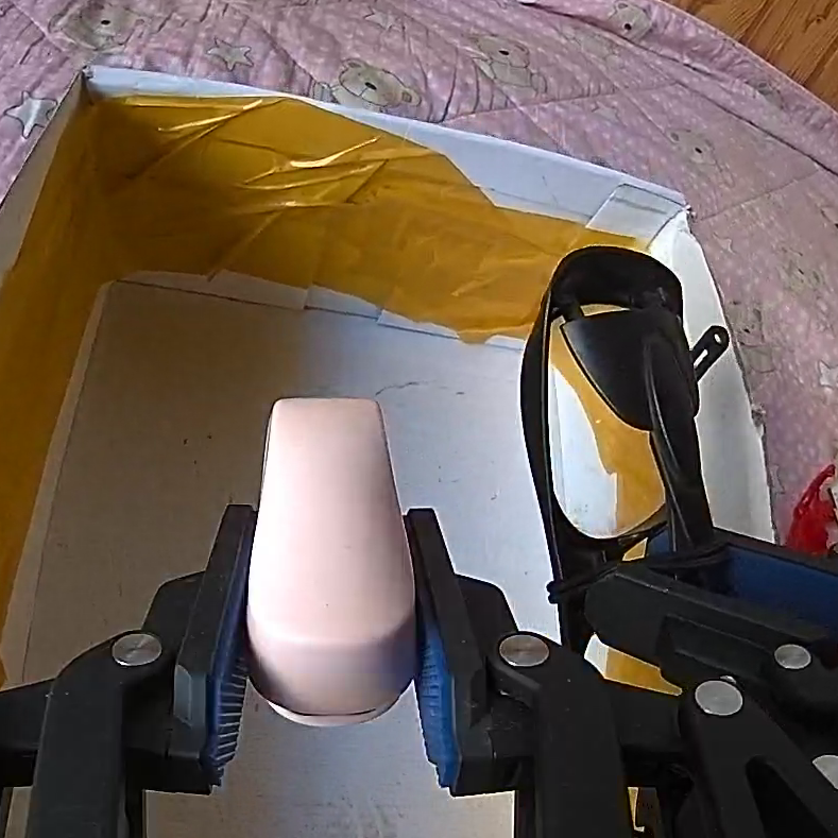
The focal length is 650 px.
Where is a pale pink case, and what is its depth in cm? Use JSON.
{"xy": [330, 602], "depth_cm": 8.3}
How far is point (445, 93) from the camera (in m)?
0.392
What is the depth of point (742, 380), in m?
0.171
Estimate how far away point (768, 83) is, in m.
0.481
